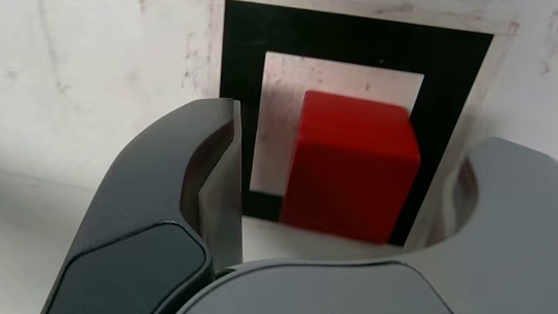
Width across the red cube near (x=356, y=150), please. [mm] 40 millimetres
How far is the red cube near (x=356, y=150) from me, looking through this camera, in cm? 13.1 centimetres
